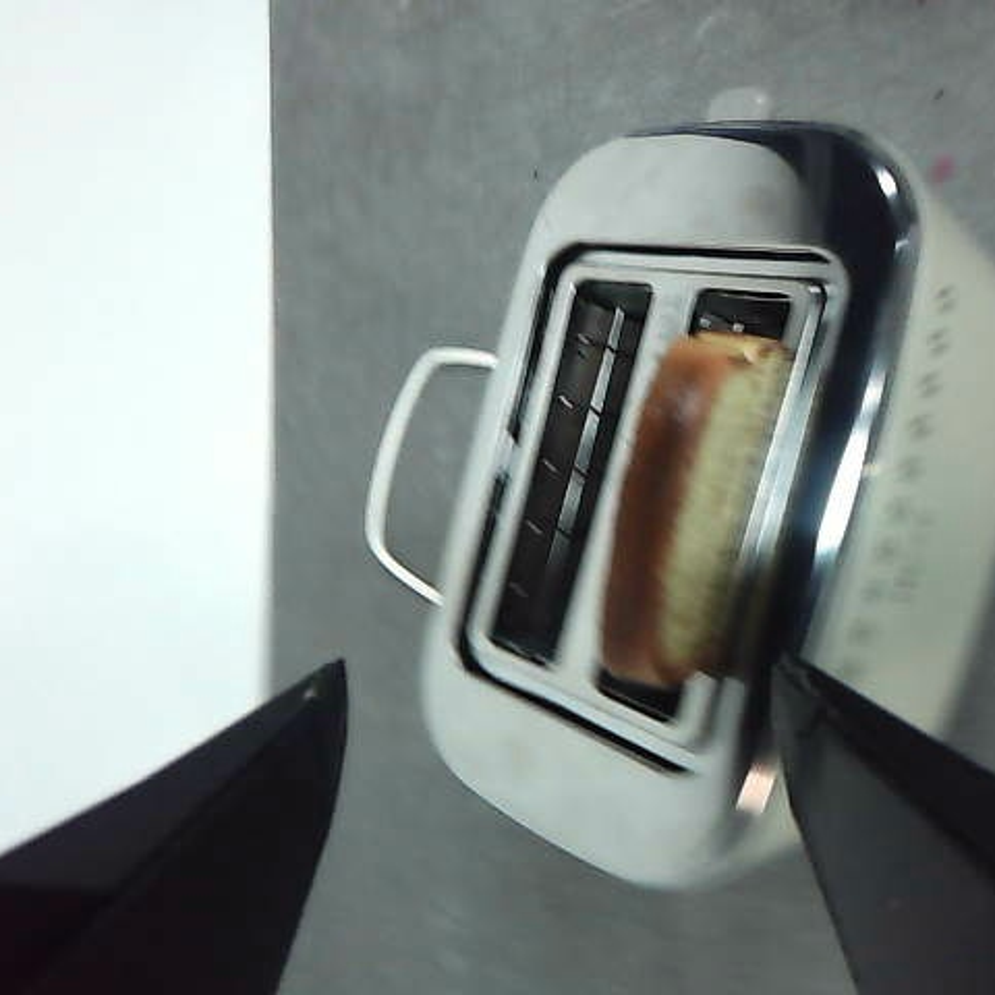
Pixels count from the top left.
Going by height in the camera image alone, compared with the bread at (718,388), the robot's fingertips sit lower.
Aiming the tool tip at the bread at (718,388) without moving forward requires 4.4 cm to the right and 0.6 cm up.
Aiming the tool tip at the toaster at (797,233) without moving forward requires 7.3 cm to the right and 4.6 cm up.
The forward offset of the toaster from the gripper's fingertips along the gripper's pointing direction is 20.1 cm.
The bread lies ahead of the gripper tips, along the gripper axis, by 16.0 cm.
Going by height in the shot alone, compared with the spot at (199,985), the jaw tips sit higher.
